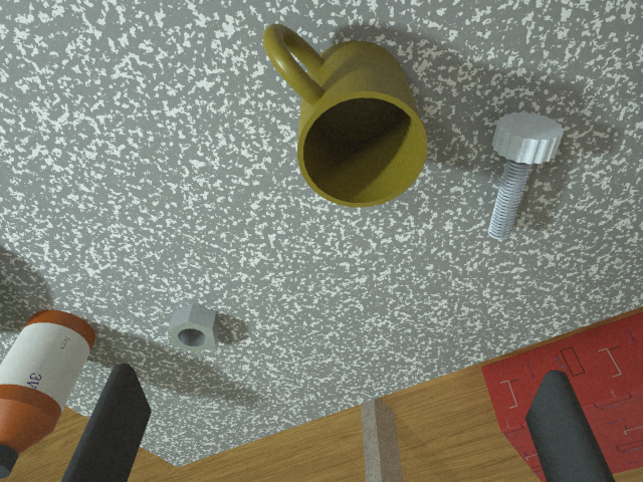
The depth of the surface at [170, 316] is 0.429m.
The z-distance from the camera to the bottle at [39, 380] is 0.374m.
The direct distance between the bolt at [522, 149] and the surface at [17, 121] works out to 0.320m.
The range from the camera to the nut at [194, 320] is 0.405m.
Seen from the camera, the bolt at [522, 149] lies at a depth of 0.279m.
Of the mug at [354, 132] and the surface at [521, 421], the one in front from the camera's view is the mug at [354, 132].
